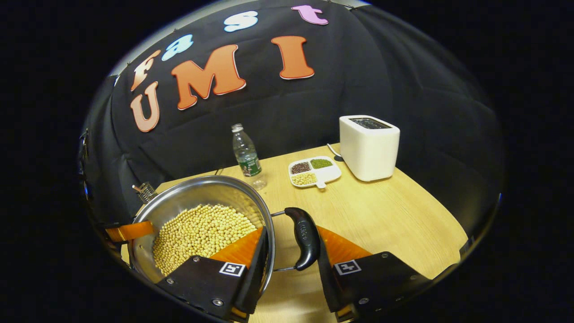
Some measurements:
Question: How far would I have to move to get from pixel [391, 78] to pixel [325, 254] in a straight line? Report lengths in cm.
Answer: 94

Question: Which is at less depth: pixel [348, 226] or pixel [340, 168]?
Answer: pixel [348, 226]

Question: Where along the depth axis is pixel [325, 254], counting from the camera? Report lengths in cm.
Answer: 8

